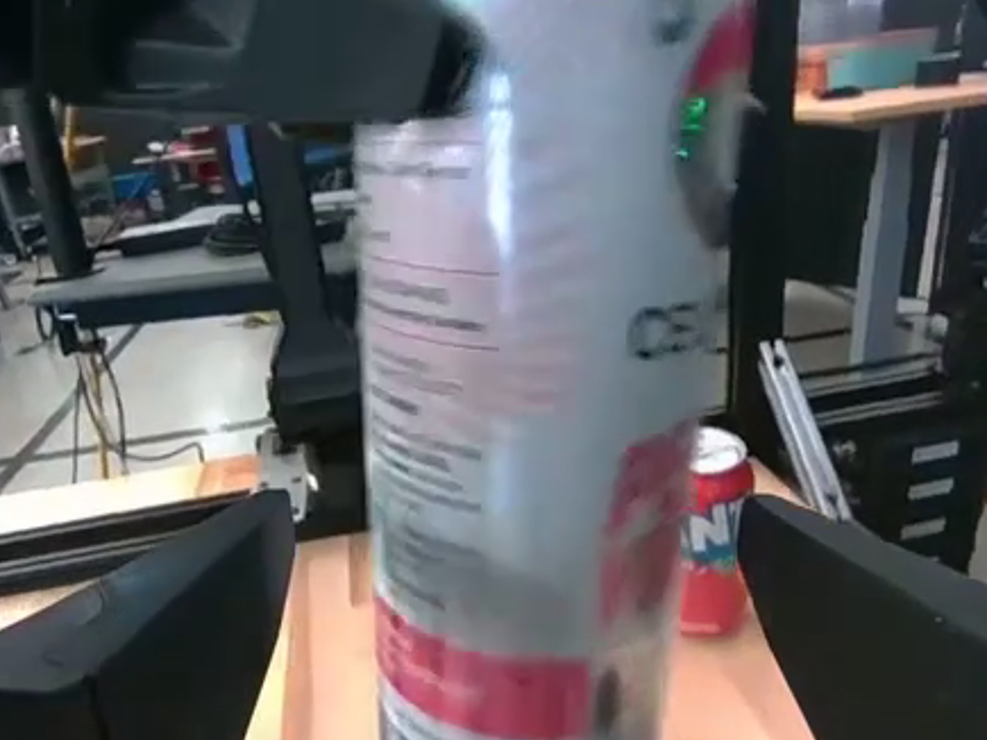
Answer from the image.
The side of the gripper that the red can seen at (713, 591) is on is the right.
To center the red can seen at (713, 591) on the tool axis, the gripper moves 15cm to the right and 21cm down.
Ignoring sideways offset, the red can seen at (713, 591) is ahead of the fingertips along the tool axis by 28cm.
